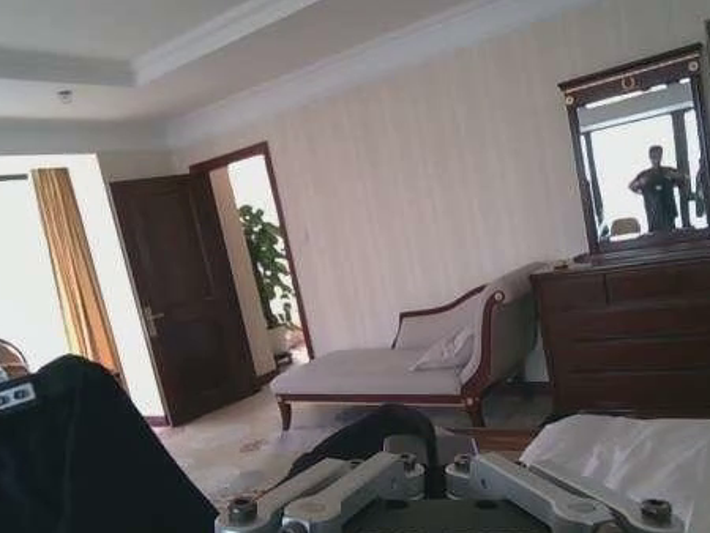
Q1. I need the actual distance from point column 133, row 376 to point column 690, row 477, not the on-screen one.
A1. approximately 4.42 m

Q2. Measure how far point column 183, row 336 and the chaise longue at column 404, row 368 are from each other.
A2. approximately 2.09 m

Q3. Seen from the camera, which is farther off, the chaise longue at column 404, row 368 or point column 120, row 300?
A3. point column 120, row 300

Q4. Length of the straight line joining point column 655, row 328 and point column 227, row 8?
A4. approximately 2.73 m

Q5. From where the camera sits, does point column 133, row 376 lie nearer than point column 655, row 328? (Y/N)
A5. N

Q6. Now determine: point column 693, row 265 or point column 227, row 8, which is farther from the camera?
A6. point column 227, row 8

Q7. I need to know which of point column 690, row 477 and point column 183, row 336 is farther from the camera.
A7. point column 183, row 336

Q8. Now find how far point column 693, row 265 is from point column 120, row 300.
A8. approximately 3.98 m

